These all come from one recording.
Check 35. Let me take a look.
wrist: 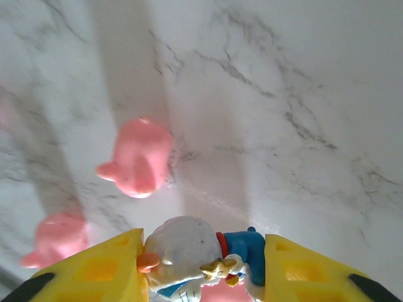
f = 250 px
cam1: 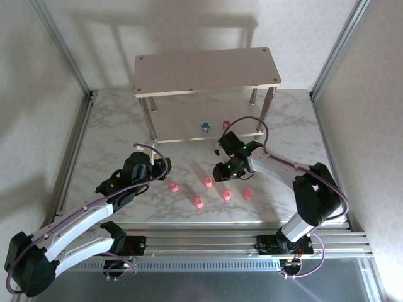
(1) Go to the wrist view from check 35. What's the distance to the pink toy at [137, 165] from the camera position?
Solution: ~12.5 centimetres
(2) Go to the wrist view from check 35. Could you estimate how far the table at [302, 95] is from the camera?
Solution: ~11.9 centimetres
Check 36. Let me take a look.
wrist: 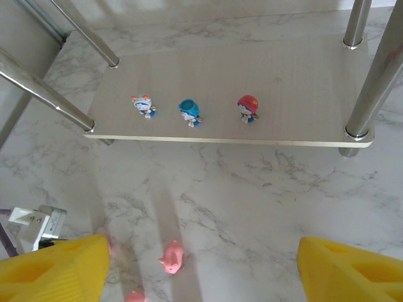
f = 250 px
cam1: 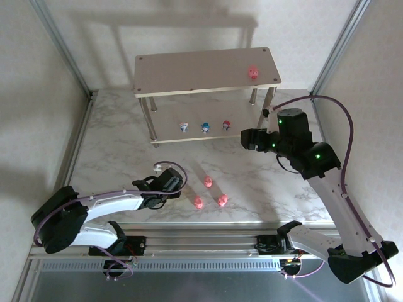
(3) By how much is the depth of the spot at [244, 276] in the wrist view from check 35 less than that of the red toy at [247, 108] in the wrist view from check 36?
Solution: 26.8 centimetres
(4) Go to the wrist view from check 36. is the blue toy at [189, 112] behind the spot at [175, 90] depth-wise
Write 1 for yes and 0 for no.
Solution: 0
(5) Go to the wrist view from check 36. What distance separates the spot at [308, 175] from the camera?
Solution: ~38.9 centimetres
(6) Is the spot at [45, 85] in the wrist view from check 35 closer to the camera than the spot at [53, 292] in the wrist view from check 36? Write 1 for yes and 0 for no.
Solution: 0
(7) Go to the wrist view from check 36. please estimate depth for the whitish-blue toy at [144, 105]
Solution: ~42.2 centimetres
